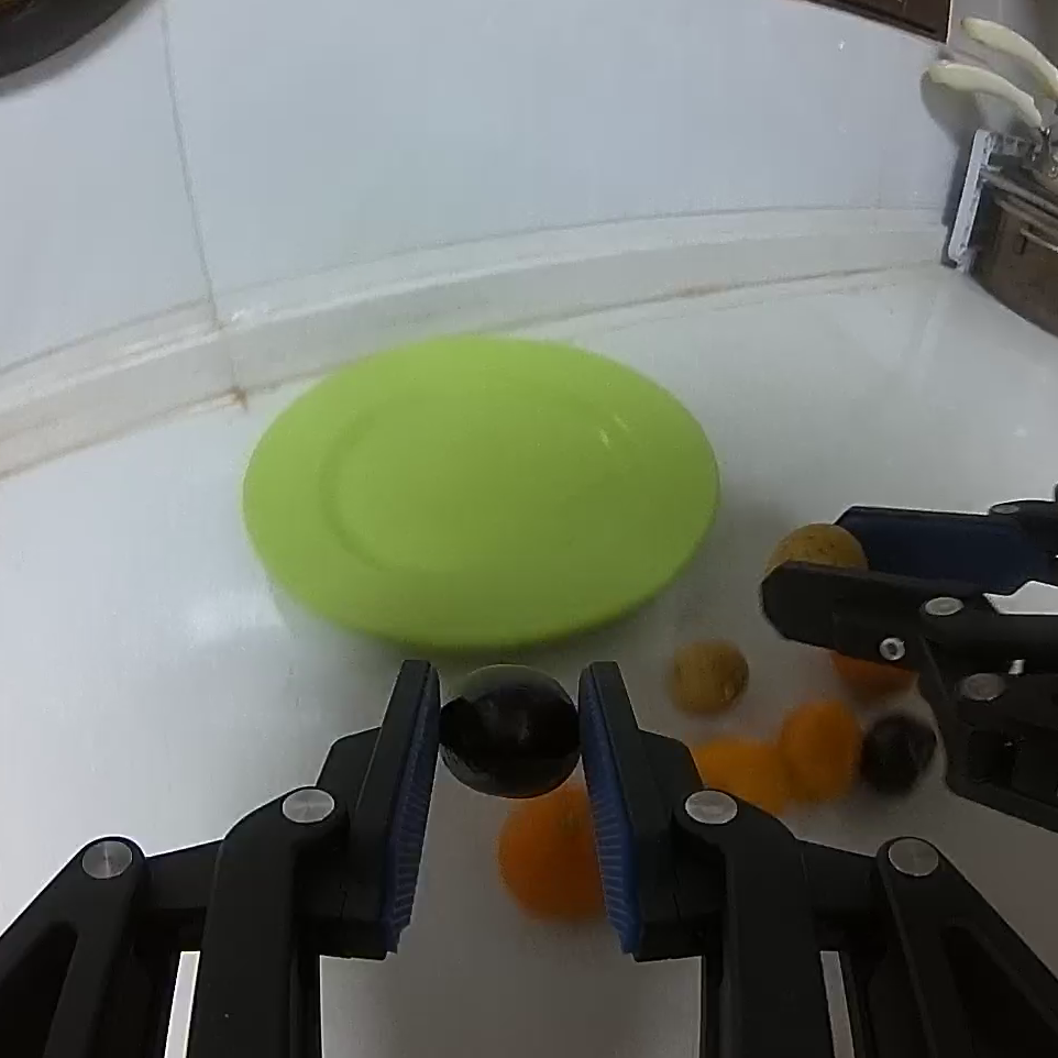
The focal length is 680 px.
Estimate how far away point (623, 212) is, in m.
0.444
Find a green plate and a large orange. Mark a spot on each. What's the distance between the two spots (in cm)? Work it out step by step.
Green plate: pixel (458, 494), depth ≈ 31.5 cm
Large orange: pixel (549, 867), depth ≈ 16.3 cm
Gap across the image ≈ 10.8 cm
Depth gap = 31.5 − 16.3 = 15.2 cm
Total distance = √(gap across the image² + depth gap²) = √(10.8² + 15.2²) = 18.6 cm
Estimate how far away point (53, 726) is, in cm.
21.9
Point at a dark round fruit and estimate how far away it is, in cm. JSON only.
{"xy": [513, 742], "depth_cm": 11.2}
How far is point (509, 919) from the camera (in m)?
0.177
